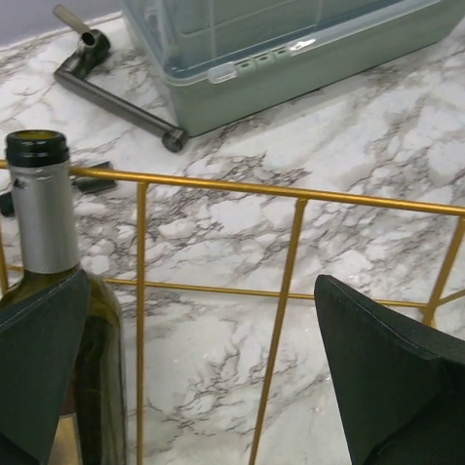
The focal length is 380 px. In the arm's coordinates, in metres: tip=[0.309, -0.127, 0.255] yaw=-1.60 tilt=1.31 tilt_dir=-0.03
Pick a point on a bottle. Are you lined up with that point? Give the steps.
Bottle: at (91, 436)
Going straight down, the gripper lands at: (208, 359)
Gap right in the image ≈ -0.068 m
Gap up in the image ≈ -0.059 m
Image right, in the arm's axes = (cos(yaw), sin(yaw)) = (cos(-1.60), sin(-1.60)) = (-0.029, -1.000)
Image up, in the arm's axes = (-sin(yaw), cos(yaw)) = (1.000, -0.029)
Move = gap right × image right + gap up × image up = -0.068 × (-0.029, -1.000) + (-0.059) × (1.000, -0.029) = (-0.057, 0.070) m
Goal = tip + move = (0.309, -0.127) + (-0.057, 0.070) = (0.252, -0.057) m
Distance to move = √((-0.057)² + 0.070²) = 0.090 m
Lined up (within 0.02 m)? 0.090 ≥ 0.02, so no
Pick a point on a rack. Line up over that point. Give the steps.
Rack: at (463, 213)
Going straight down, the gripper lands at: (208, 359)
Gap right in the image ≈ 0.135 m
Gap up in the image ≈ 0.048 m
Image right, in the arm's axes = (cos(yaw), sin(yaw)) = (cos(-1.60), sin(-1.60)) = (-0.029, -1.000)
Image up, in the arm's axes = (-sin(yaw), cos(yaw)) = (1.000, -0.029)
Move = gap right × image right + gap up × image up = 0.135 × (-0.029, -1.000) + 0.048 × (1.000, -0.029) = (0.044, -0.136) m
Goal = tip + move = (0.309, -0.127) + (0.044, -0.136) = (0.353, -0.263) m
Distance to move = √(0.044² + (-0.136)²) = 0.143 m
Lined up before the move (within 0.02 m)? 0.143 ≥ 0.02, so no
